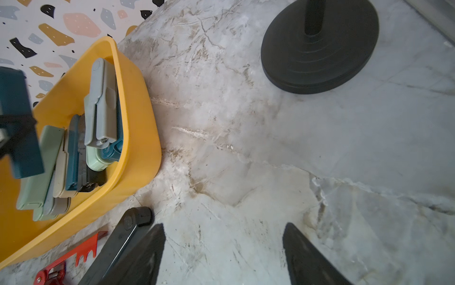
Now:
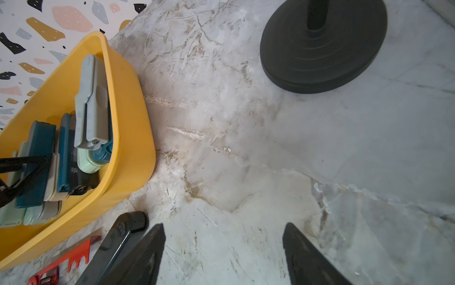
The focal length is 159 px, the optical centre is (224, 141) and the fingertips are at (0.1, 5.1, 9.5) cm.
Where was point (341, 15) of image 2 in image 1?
[336, 21]
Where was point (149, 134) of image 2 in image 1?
[155, 133]
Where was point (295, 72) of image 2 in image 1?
[294, 74]
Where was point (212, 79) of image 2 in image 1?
[216, 81]
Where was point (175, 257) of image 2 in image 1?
[179, 250]
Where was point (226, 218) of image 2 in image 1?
[228, 212]
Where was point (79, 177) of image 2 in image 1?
[87, 175]
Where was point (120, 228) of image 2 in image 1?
[127, 222]
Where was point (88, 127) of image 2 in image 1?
[98, 126]
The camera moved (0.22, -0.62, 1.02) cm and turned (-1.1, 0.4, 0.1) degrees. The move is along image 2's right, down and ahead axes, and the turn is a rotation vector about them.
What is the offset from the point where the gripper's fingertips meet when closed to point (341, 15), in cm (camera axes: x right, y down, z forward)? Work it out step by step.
In image 1: (336, 21)
Lens distortion: small
Corrected for the turn = (336, 21) rotated by (1.1, -0.4, -0.1) degrees = (336, 17)
Parallax in x = 336 - 341 = -5 px, too small to triangulate
Depth by eye ≈ 15.0 cm
Right of the camera ≈ 11.1 cm
Down from the camera ≈ -11.1 cm
Offset = (right, down, depth) - fingertips = (11.1, -11.1, 15.0) - (0.1, 5.1, 9.5) = (11.0, -16.2, 5.5) cm
Would the fingertips close on that exact spot? no
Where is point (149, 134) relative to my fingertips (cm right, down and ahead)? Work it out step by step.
In image 1: (155, 133)
Lens distortion: small
Corrected for the turn = (155, 133) rotated by (1.1, -0.4, -0.1) degrees = (154, 130)
Parallax in x = 154 - 149 = 5 px, too small to triangulate
Depth by eye ≈ 22.1 cm
Right of the camera = (x - centre x) * depth / focal length = (149 - 224) * 22.1 / 159 = -10.4 cm
Down from the camera = (y - centre y) * depth / focal length = (134 - 141) * 22.1 / 159 = -1.0 cm
Offset = (right, down, depth) - fingertips = (-10.4, -1.0, 22.1) - (0.1, 5.1, 9.5) = (-10.5, -6.1, 12.6) cm
Would the fingertips close on that exact spot? no
